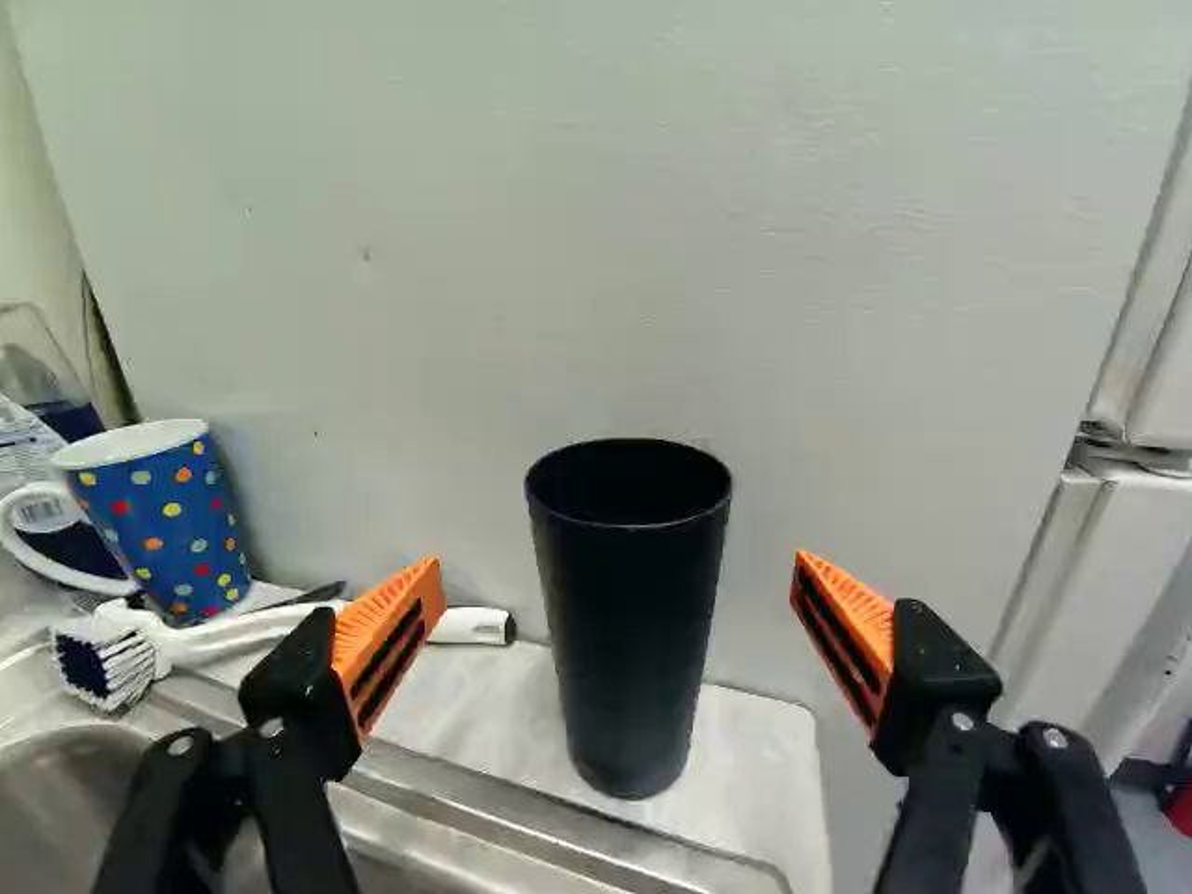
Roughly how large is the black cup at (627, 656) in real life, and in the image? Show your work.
Physical size ≈ 18.0 cm
Endpoints: (627, 440), (627, 798)
Size in the image = 798 - 440 = 358 px
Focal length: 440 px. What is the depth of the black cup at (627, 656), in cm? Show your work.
Distance = focal length · physical size / size in the image = 440 · 18.0 / 358 = 22.1 cm
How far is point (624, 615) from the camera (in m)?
0.17
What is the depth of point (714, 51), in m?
0.17
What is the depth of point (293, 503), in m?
0.35
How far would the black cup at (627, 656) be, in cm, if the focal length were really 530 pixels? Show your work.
Distance = focal length · physical size / size in the image = 530 · 18.0 / 358 = 26.6 cm
